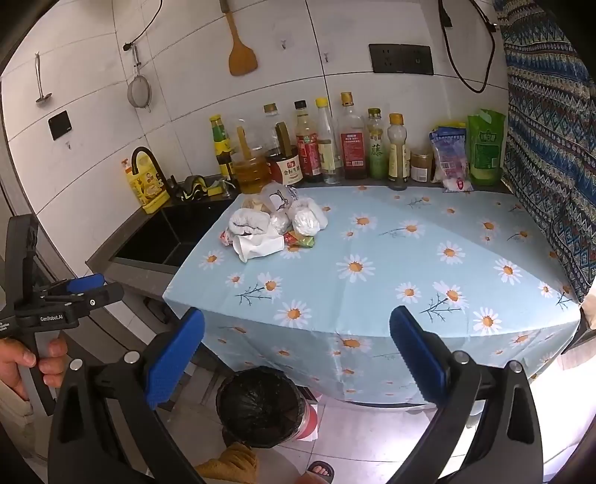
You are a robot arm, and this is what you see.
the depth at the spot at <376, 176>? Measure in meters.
about 0.606 meters
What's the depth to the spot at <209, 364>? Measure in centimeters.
about 112.2 centimeters
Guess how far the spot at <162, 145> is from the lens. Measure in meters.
about 0.789 meters
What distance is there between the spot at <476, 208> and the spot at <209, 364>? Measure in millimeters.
about 1396 millimeters
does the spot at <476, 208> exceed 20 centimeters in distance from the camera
yep
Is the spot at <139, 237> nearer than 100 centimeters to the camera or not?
yep
